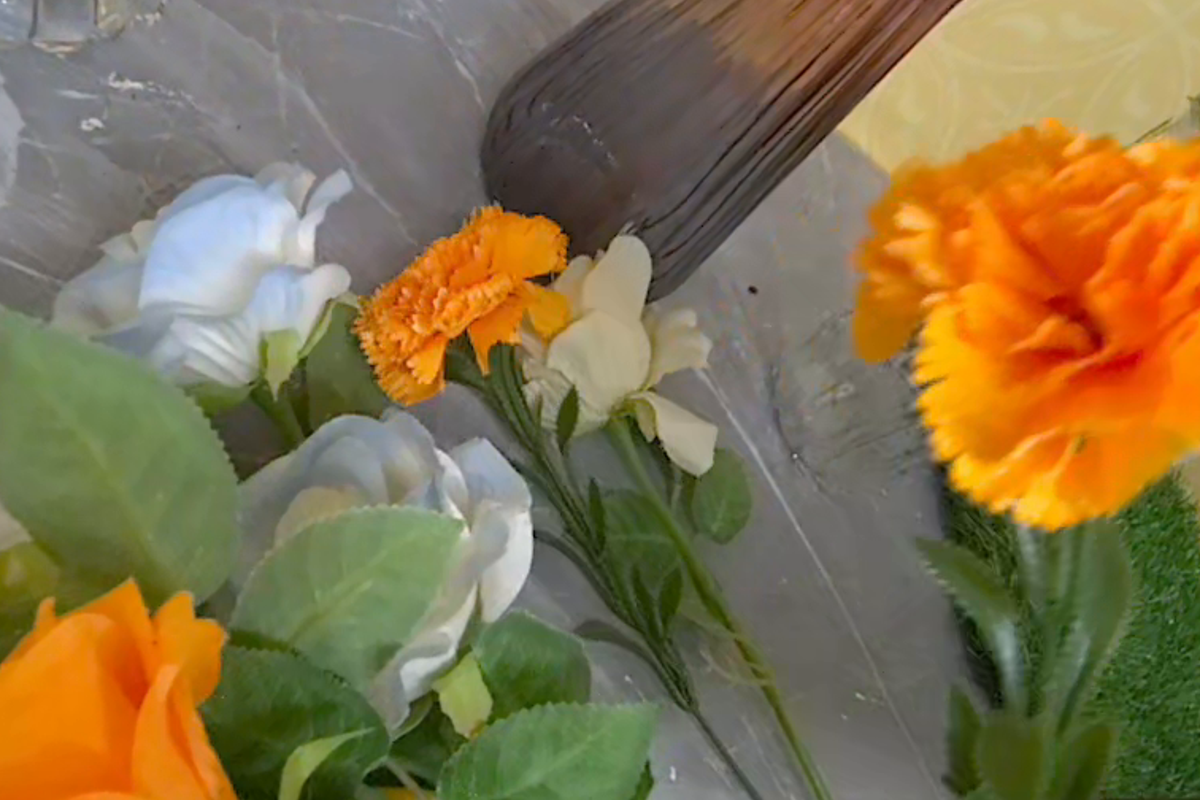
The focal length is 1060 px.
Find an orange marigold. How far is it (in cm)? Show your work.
Pixel: (469, 289)
Edge pixels: (437, 241), (492, 347)
Span in pixels = √((492 - 437)² + (347 - 241)²) = 119 px
Actual span ≈ 3.6 cm
Depth = focal length · actual span / span in pixels = 1060 · 3.6 / 119 = 32.1 cm
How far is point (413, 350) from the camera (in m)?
0.336
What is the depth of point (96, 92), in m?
0.333
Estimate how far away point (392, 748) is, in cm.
24.5
